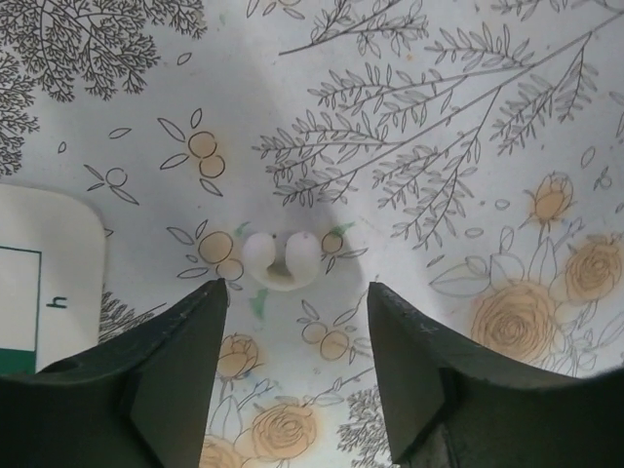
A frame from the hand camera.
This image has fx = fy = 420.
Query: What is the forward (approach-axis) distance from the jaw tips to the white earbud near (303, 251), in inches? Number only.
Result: 0.6
